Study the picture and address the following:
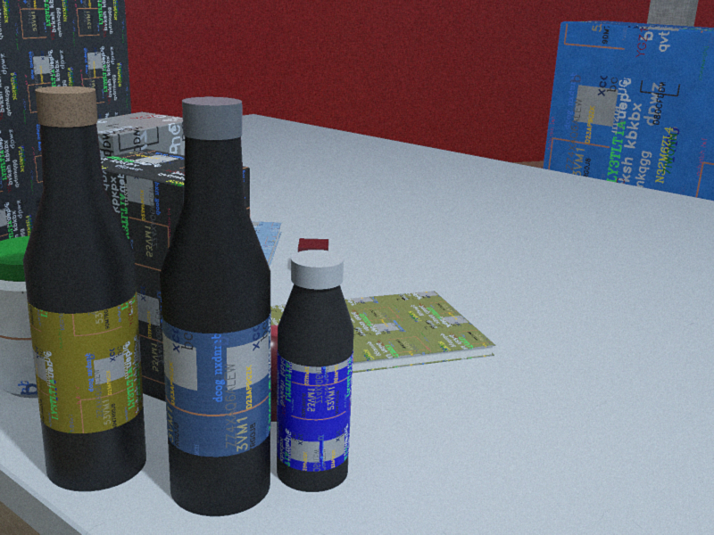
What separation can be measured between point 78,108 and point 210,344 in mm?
141

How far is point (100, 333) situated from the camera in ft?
1.430

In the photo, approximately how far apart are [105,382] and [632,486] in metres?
0.327

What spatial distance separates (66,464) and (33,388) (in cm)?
11.7

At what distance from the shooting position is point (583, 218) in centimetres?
107.9

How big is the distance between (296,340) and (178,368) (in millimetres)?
67

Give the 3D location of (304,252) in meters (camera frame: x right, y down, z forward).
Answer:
(-0.030, -0.009, 0.455)

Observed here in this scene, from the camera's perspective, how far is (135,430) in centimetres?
47.4

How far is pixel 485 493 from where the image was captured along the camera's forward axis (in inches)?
18.89

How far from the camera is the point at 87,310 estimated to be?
428 millimetres

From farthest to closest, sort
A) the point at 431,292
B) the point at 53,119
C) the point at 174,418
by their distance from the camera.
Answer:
the point at 431,292, the point at 174,418, the point at 53,119

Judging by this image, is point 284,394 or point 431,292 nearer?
point 284,394

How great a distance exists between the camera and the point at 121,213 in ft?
1.754

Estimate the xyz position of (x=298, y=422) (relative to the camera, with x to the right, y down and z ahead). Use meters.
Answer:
(-0.034, 0.091, 0.459)

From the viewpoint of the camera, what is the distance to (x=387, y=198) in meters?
1.136

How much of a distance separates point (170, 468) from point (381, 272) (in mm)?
424

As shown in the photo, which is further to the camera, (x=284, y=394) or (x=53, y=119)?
(x=284, y=394)

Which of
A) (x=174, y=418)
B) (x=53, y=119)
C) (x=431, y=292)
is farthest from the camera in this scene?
(x=431, y=292)

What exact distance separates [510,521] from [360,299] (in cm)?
32.0

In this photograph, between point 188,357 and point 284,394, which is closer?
point 188,357

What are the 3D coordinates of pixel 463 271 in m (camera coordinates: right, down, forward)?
(0.116, 0.004, 0.855)

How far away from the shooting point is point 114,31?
73.4cm

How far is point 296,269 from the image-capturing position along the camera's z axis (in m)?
0.438
